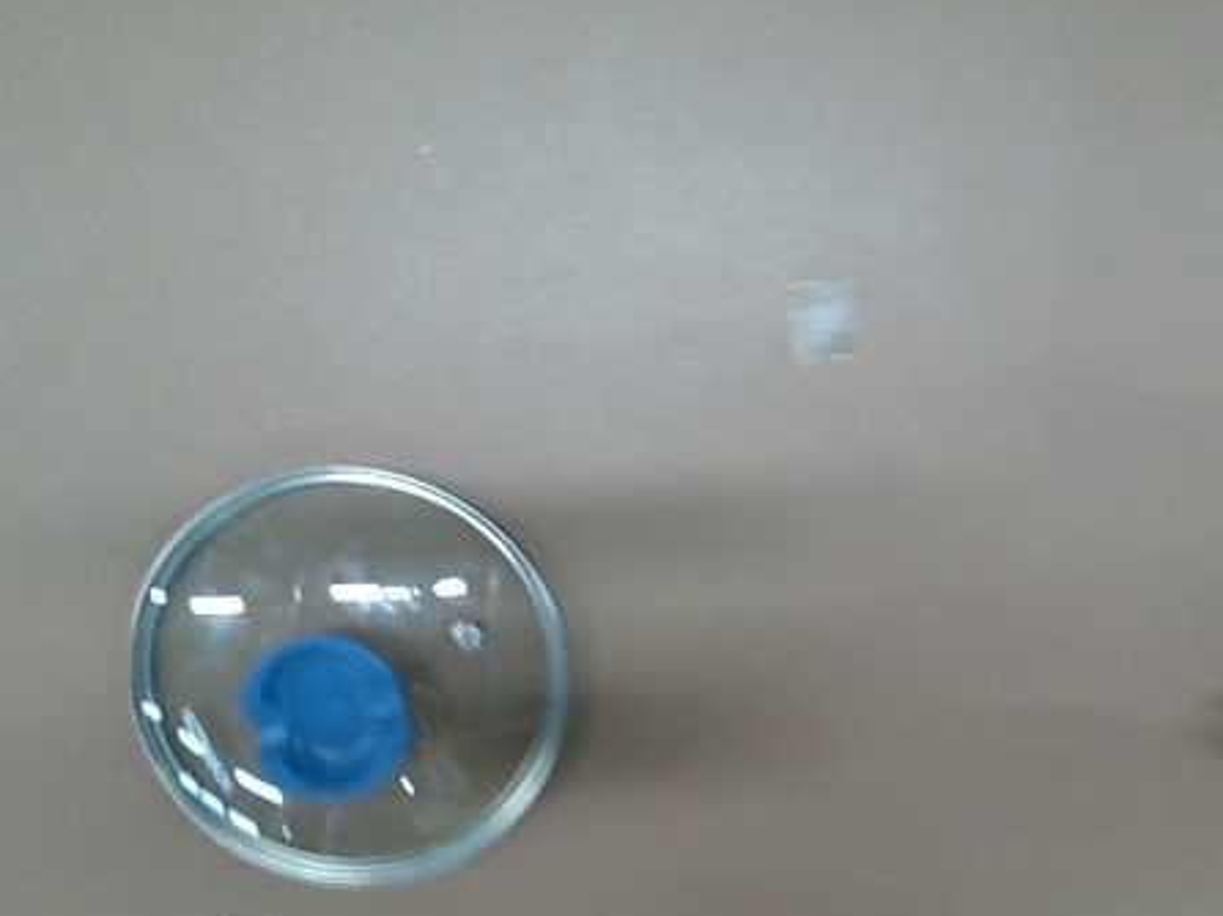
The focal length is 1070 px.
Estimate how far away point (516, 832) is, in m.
0.447
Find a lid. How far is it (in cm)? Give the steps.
Pixel: (355, 665)
Opposite edges: (132, 677), (566, 677)
Size in the image = 566 - 132 = 434 px
Actual size: about 17.2 cm
Distance = focal length * actual size / size in the image = 1070 * 17.2 / 434 = 42.4 cm
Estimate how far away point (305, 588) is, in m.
0.420
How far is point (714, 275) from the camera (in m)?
0.411
